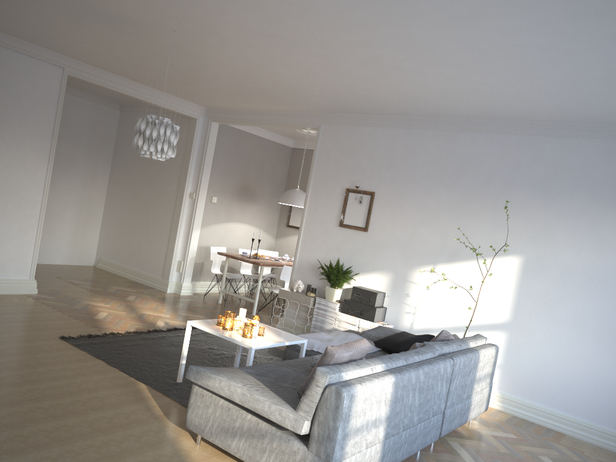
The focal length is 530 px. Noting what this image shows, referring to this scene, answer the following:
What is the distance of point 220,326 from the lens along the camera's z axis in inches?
167

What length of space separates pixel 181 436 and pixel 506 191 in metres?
3.78

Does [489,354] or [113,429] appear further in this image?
[489,354]

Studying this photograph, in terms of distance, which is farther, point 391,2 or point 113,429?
point 113,429

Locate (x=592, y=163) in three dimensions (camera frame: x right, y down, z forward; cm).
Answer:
(259, -69, 485)

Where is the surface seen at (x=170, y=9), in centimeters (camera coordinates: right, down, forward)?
(-99, -167, 386)

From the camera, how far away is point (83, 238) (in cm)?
888

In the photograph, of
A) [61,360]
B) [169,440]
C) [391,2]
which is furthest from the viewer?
[61,360]

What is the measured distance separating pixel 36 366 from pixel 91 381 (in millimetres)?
481

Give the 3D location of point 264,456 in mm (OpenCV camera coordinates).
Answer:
(-232, 1169, 2876)

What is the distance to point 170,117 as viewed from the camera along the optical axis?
822 centimetres

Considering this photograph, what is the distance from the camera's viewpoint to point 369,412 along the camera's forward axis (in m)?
2.85

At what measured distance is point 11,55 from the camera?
5.72 m

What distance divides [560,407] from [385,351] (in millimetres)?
1691

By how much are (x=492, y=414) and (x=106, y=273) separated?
6.26 metres

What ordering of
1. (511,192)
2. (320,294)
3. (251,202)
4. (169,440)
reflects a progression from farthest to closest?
1. (251,202)
2. (320,294)
3. (511,192)
4. (169,440)

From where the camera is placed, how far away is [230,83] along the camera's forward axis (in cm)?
593

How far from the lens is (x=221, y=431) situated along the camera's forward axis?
308cm

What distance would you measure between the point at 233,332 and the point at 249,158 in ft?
16.8

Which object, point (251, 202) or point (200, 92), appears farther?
point (251, 202)

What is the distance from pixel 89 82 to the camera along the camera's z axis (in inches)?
256

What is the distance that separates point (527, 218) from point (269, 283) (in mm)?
5493

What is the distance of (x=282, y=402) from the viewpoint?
113 inches
